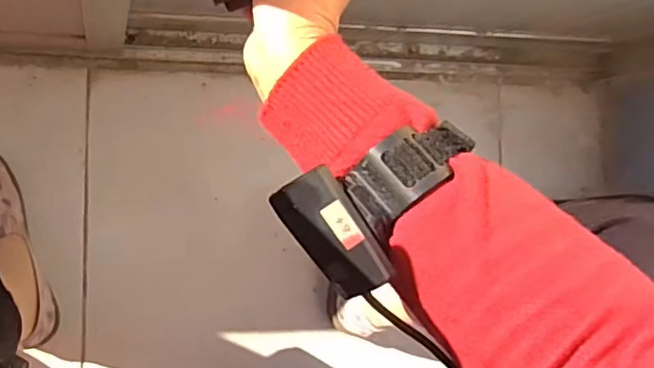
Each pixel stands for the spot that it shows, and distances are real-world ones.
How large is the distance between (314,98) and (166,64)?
493mm

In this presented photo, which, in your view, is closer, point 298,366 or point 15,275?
point 15,275

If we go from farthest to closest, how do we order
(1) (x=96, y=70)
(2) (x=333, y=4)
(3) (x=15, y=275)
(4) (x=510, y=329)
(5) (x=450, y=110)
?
1. (5) (x=450, y=110)
2. (1) (x=96, y=70)
3. (3) (x=15, y=275)
4. (2) (x=333, y=4)
5. (4) (x=510, y=329)

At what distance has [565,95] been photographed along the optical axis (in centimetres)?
97.9

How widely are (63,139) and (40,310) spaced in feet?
0.70

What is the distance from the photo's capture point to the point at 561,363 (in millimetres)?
301

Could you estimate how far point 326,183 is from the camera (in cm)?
32.1

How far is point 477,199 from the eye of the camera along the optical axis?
318mm

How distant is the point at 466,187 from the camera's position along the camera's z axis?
0.32 m

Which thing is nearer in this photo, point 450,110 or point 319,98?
point 319,98

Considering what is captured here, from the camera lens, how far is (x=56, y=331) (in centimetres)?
69.8

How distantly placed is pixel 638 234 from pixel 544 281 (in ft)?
0.49

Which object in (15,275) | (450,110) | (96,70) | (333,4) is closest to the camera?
(333,4)

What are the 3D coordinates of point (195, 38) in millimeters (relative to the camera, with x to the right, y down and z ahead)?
(-176, -195, 760)

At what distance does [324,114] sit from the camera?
1.098 ft

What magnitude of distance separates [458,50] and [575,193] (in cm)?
28.6

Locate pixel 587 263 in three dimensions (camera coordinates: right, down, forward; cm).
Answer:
(11.6, 3.6, 30.9)

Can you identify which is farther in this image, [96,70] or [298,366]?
[298,366]

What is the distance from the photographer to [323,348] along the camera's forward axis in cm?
84.2

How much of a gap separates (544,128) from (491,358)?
71.3cm

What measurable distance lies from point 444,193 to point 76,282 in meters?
0.56

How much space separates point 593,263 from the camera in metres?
0.31

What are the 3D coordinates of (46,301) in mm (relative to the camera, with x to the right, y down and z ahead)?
(-331, 140, 652)
